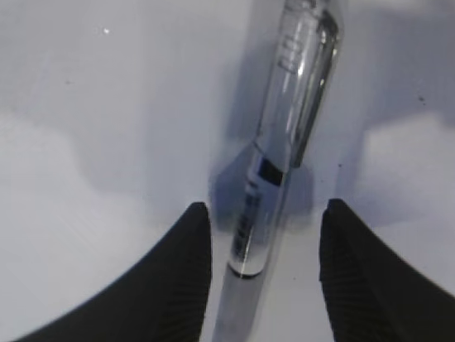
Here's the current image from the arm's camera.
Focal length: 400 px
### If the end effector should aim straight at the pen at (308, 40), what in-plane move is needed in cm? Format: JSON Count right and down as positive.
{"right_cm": 1.1, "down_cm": -5.1}

